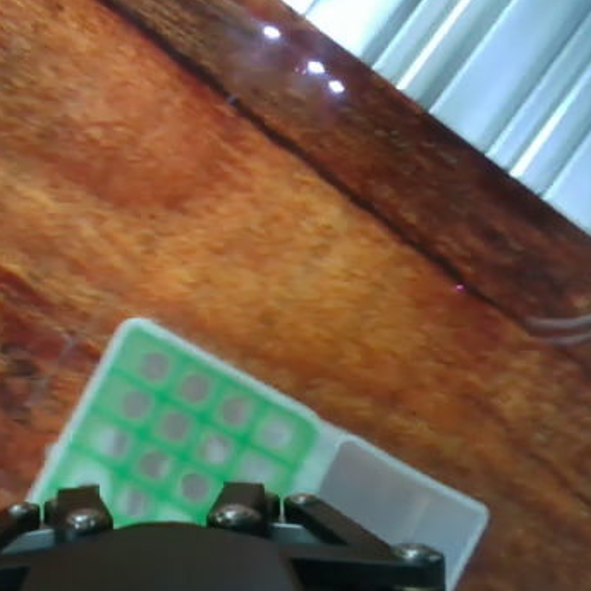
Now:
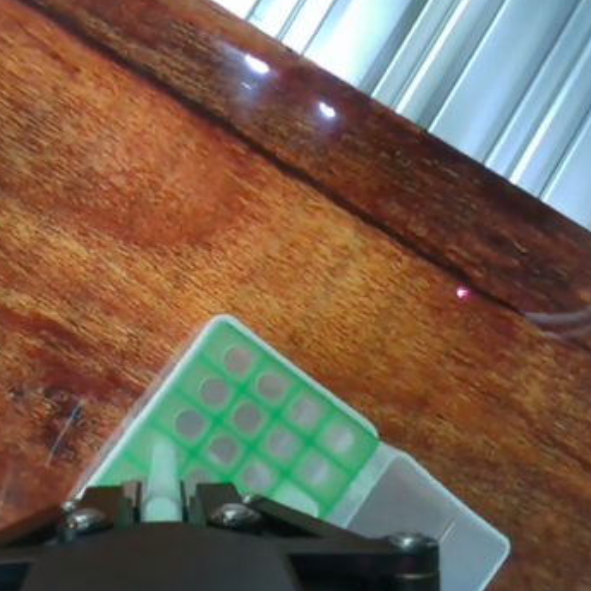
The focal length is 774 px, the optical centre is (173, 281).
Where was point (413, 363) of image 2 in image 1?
[390, 356]
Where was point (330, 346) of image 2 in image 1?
[304, 330]
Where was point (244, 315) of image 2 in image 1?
[214, 290]
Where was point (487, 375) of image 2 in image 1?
[467, 376]
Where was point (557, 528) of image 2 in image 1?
[525, 543]
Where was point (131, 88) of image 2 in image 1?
[117, 34]
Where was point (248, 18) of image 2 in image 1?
out of view
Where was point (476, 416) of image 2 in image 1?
[450, 418]
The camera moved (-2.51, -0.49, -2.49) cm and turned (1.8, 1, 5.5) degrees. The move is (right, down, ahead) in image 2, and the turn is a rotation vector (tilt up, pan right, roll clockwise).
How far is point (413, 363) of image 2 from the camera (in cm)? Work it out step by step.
Match in image 1: (390, 356)
Lens distortion: small
Without the rotation = (390, 356) rotated by (-1.8, -1, -5.5) degrees = (383, 360)
Parallax in x = 383 − 413 = -30 px
Pixels from centre = 383 − 173 = 210 px
Depth = (focal length × move right − pixels from centre × move ahead) / parallax = (774 × (-2.51) − 210 × (-2.49)) / (-30) = (-1942.74 − (-522.9)) / (-30) = -1419.84 / (-30) = 47.3 cm
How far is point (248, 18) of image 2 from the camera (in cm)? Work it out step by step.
Match in image 1: out of view, so can't triangulate
Depth by eye ≈ 47.1 cm
